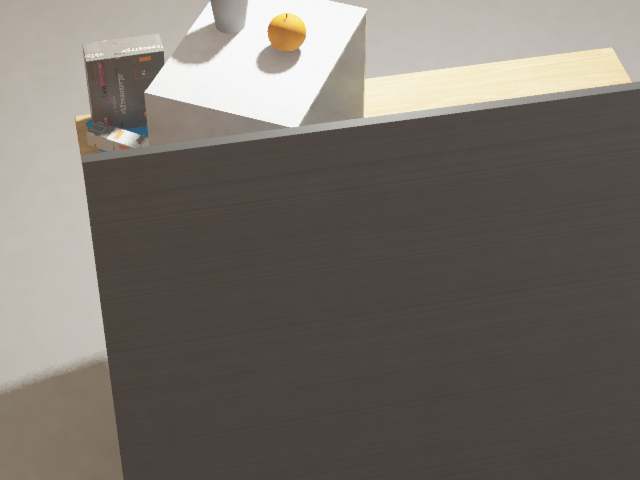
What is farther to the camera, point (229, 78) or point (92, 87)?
point (92, 87)

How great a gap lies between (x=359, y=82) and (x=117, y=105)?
0.528m

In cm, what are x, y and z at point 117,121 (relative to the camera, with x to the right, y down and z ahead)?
(-44.4, -26.0, 346.6)

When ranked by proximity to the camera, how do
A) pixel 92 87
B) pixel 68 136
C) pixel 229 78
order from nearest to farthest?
pixel 229 78 < pixel 92 87 < pixel 68 136

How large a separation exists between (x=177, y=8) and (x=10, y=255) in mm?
1196

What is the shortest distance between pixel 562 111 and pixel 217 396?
34.95 inches

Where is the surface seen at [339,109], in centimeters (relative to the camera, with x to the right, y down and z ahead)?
(4.3, -28.9, 349.8)

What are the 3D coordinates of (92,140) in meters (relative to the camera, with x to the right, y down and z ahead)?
(-0.493, -0.216, 3.429)

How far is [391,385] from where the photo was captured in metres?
3.204

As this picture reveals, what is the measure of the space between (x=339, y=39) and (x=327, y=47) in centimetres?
3.7

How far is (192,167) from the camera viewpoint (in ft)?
8.849

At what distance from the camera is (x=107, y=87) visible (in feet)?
11.146

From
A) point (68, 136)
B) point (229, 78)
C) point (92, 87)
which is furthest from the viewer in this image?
point (68, 136)

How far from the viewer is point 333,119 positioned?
350.2 cm

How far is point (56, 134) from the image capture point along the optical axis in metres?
4.604

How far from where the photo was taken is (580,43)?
16.197 ft

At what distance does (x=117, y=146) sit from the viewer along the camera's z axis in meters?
3.407

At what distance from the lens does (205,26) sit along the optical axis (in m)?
3.252

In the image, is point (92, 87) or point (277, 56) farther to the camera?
point (92, 87)

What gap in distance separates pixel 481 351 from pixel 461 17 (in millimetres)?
2070

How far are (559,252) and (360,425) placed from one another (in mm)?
570

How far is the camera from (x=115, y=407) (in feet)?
10.082

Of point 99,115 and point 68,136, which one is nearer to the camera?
point 99,115
